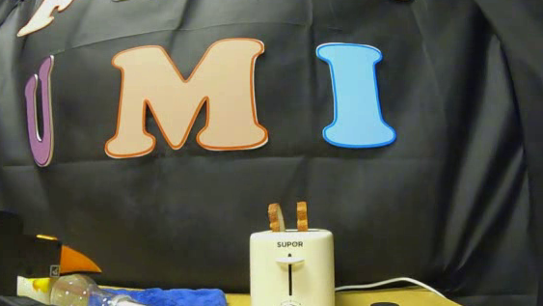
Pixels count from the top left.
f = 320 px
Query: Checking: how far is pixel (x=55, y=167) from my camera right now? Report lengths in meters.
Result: 0.689
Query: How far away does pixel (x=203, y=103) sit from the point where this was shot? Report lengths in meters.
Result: 0.702
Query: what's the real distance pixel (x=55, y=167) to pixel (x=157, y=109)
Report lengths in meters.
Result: 0.344
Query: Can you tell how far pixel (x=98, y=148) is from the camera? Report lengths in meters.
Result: 0.691
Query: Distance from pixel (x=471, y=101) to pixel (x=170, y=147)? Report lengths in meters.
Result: 0.752
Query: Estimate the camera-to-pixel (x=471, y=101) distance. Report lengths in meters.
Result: 0.671
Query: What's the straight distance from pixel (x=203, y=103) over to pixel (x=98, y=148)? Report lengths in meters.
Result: 0.292
